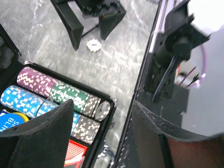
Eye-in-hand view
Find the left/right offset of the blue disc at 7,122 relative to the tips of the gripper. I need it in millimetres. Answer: Left: 160 mm
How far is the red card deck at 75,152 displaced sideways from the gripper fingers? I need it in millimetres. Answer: Left: 51 mm
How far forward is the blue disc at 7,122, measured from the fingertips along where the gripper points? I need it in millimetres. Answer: 24 mm
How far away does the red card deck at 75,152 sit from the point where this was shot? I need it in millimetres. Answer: 252 mm
